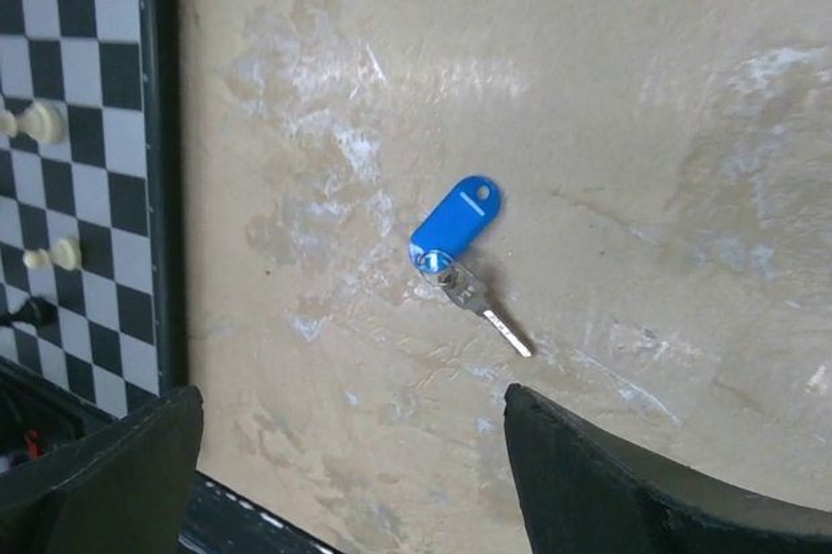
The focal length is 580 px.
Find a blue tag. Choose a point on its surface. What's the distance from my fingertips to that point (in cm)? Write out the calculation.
Where the fingertips would meet: at (346, 431), depth ≈ 14.8 cm
Blue tag: at (466, 210), depth ≈ 24.9 cm
Forward = object depth - fingertip depth = 24.9 - 14.8 = 10.1 cm
Right of the fingertips ≈ 5.0 cm
Down from the fingertips ≈ -7.7 cm
Straight-line distance = √(forward² + right² + down²) = √(10.1² + 5.0² + (-7.7)²) = 13.6 cm
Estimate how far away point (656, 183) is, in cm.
21.3
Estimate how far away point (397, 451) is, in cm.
31.6
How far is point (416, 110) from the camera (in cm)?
25.6
